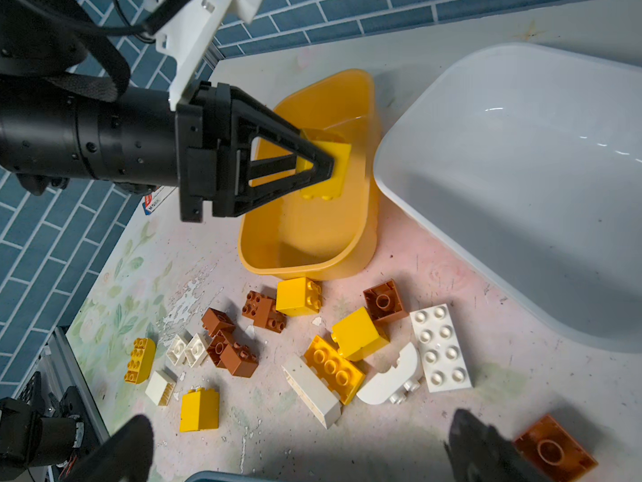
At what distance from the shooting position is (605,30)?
0.326m

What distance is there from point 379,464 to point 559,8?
472 mm

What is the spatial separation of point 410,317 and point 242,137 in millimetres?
216

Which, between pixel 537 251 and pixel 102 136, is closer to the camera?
pixel 102 136

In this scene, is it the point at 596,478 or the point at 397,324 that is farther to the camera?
the point at 397,324

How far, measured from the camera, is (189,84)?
0.541 ft

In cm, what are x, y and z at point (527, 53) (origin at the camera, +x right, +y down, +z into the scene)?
(17.5, -14.9, 28.2)

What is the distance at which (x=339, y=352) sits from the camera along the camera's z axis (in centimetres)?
28.6

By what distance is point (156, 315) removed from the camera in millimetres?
486

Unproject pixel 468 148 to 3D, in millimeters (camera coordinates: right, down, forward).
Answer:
(152, -89, 334)

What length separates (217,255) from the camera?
469 mm

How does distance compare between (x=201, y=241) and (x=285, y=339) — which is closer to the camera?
(x=285, y=339)

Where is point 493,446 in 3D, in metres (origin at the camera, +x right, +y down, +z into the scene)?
(0.044, 0.049, 0.079)

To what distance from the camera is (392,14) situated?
0.484 meters

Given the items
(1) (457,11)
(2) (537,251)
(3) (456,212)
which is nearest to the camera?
(2) (537,251)

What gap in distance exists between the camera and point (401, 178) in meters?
0.334

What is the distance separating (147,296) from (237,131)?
0.458m

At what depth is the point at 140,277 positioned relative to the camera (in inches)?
21.87

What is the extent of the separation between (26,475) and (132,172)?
2.260 feet

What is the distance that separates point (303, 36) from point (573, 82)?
1.551 ft

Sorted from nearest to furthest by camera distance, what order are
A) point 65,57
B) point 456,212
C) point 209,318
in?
1. point 65,57
2. point 456,212
3. point 209,318

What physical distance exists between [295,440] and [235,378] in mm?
106

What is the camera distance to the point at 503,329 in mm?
260
